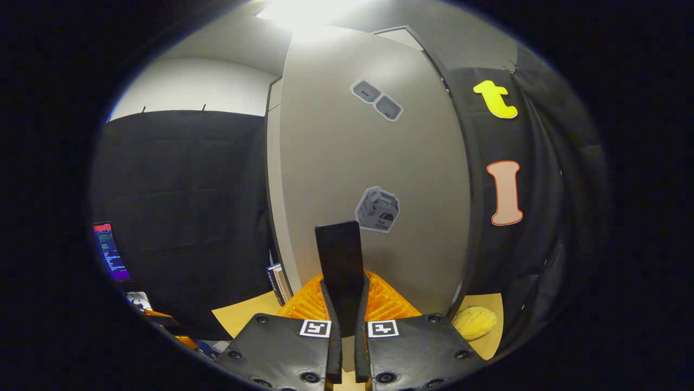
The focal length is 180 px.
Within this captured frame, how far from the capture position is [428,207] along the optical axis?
180 millimetres

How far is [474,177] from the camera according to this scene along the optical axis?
0.191m

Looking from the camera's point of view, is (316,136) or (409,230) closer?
(316,136)

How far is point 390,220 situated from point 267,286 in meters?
1.545

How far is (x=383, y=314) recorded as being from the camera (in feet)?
0.251

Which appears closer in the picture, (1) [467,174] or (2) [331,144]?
(2) [331,144]

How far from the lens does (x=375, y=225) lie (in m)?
0.154

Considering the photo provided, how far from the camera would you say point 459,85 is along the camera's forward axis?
53.5 cm

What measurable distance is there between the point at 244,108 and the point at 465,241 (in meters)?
2.274

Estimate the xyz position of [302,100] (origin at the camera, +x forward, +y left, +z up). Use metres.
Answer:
(0.132, 0.042, 0.103)

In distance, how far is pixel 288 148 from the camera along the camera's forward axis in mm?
130

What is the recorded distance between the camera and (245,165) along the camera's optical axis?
124.2cm

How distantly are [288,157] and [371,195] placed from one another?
0.262ft

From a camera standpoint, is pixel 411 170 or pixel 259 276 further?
pixel 259 276

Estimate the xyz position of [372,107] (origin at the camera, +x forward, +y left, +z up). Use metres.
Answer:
(0.152, -0.024, 0.106)

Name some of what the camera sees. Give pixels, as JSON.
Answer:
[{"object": "booth wall", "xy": [179, 190]}]

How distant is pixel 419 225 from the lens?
0.175m

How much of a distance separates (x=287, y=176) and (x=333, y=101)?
0.092 m
